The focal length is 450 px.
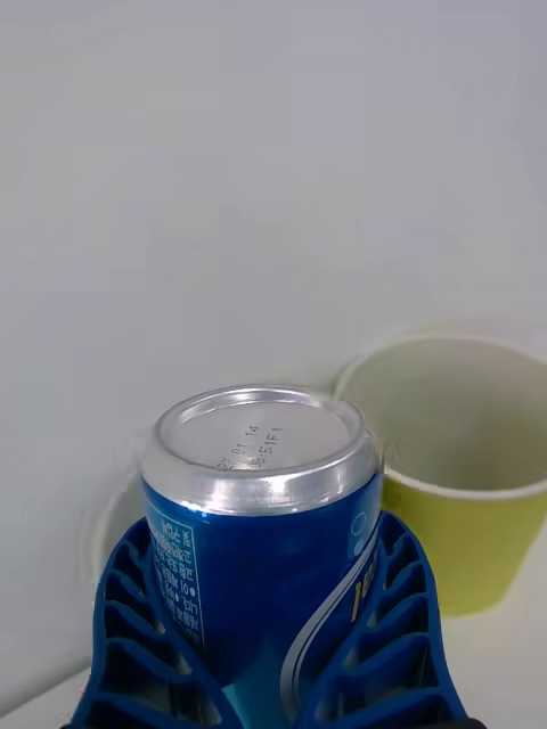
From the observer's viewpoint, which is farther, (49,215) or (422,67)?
(422,67)

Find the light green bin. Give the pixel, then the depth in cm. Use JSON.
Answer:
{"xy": [467, 535], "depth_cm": 35.7}

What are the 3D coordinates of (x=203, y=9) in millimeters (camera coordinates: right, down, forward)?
(-43, -224, 277)

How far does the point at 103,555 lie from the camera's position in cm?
42.0

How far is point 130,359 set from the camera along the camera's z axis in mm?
338

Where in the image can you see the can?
[260, 535]

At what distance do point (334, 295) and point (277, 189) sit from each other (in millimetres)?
106

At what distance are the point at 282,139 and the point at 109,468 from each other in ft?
0.969

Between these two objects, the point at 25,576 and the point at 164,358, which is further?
the point at 25,576

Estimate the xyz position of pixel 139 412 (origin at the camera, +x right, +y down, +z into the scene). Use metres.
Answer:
(-0.107, 0.037, 0.363)

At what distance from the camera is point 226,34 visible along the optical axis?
0.289 m

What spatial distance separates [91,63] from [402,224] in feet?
0.865

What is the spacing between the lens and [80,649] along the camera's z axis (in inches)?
18.47

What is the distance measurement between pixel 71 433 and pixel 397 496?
10.33 inches

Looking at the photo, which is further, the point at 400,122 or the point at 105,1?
the point at 400,122

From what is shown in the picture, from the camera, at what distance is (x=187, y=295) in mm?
336

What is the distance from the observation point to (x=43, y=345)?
0.306m

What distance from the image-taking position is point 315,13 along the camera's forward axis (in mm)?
309

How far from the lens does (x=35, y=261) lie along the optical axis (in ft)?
0.926
